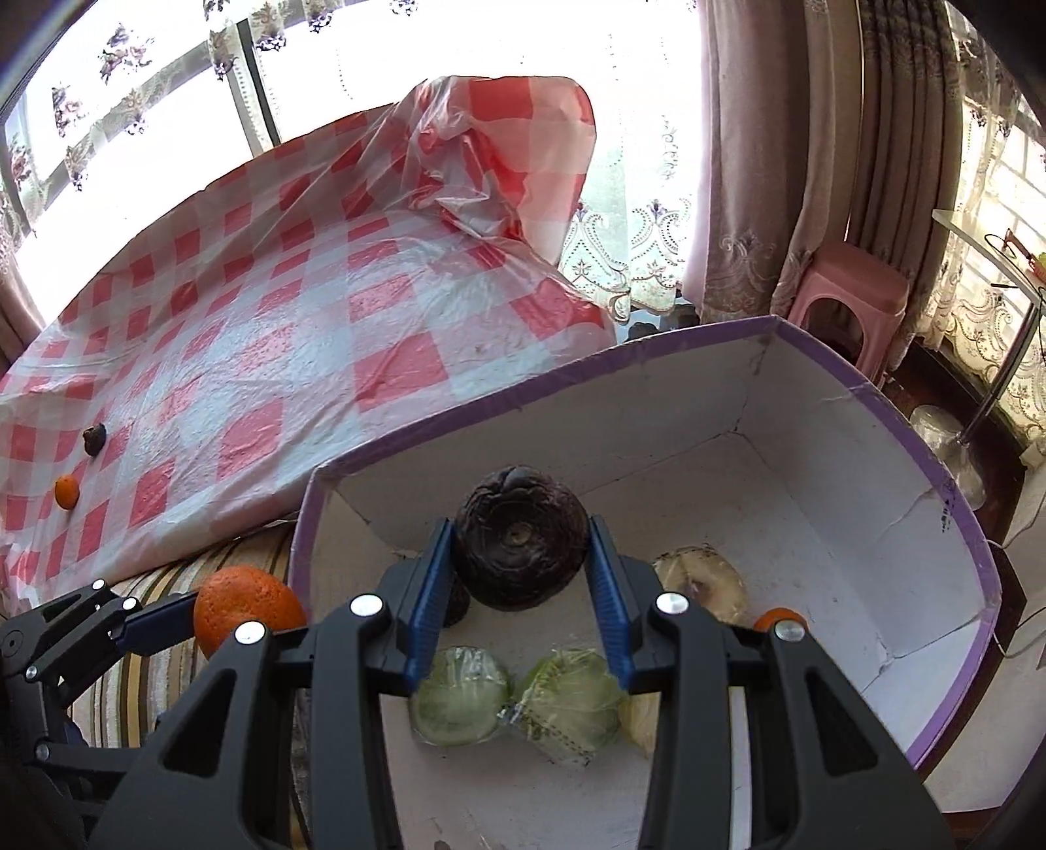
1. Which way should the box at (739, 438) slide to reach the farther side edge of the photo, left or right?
left
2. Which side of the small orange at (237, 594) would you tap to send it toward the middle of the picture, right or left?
left
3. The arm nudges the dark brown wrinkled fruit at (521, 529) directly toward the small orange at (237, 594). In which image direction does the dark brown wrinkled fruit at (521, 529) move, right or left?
left
